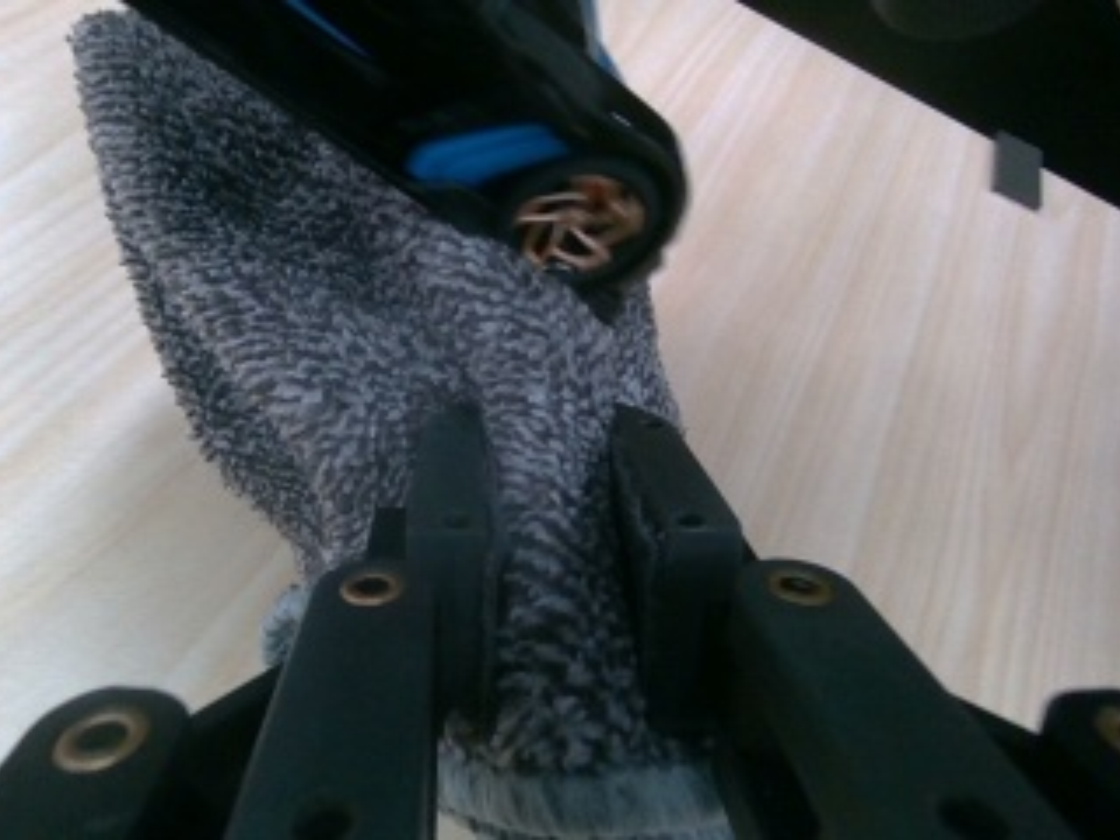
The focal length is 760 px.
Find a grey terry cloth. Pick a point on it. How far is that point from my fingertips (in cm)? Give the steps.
Where the fingertips would meet: pixel (534, 470), depth ≈ 11.4 cm
Grey terry cloth: pixel (341, 320), depth ≈ 10.4 cm
Ahead = object depth - fingertip depth = 10.4 - 11.4 = -1.0 cm
Right of the fingertips ≈ -2.7 cm
Down from the fingertips ≈ -2.1 cm
Straight-line distance = sqrt(ahead^2 + right^2 + down^2) = sqrt((-1.0)^2 + (-2.7)^2 + (-2.1)^2) = 3.6 cm
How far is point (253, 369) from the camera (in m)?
0.100
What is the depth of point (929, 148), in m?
0.322
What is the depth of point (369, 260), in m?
0.108
